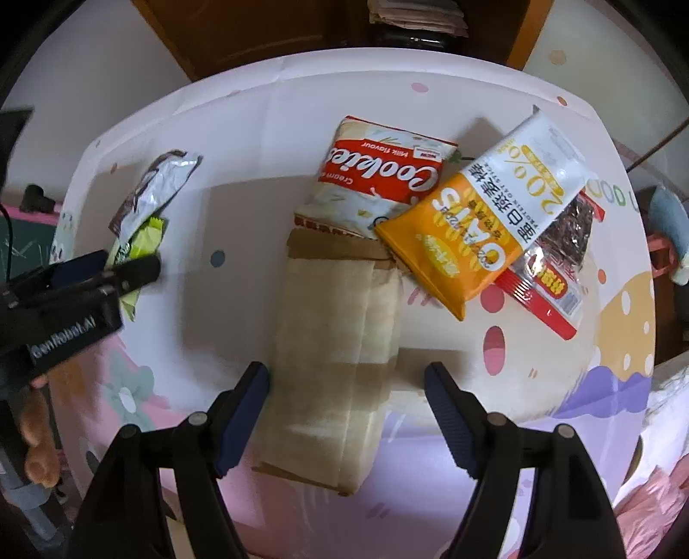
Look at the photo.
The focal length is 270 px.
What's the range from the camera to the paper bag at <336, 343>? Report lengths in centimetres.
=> 11.2 cm
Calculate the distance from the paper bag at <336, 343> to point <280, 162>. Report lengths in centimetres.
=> 10.9 cm
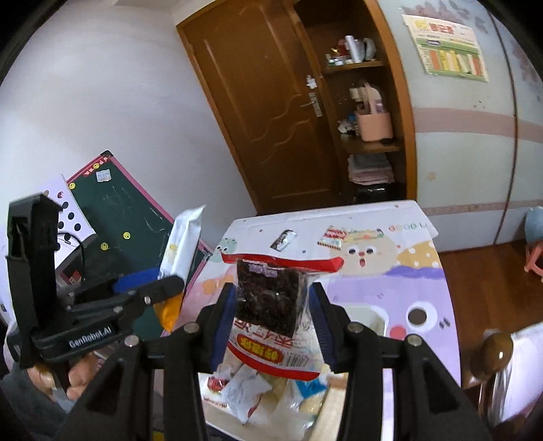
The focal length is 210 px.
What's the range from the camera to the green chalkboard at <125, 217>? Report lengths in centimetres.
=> 66.1 cm
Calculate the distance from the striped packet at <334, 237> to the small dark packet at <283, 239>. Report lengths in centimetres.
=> 15.0 cm
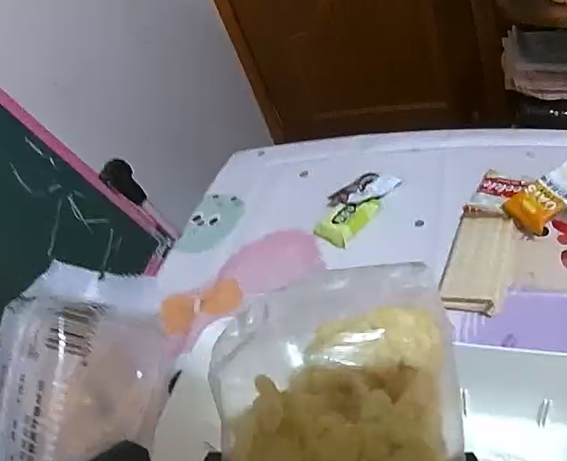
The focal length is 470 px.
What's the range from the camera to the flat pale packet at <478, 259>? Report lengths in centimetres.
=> 38.8 cm
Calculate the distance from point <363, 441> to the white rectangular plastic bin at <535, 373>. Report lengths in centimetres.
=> 20.4 cm
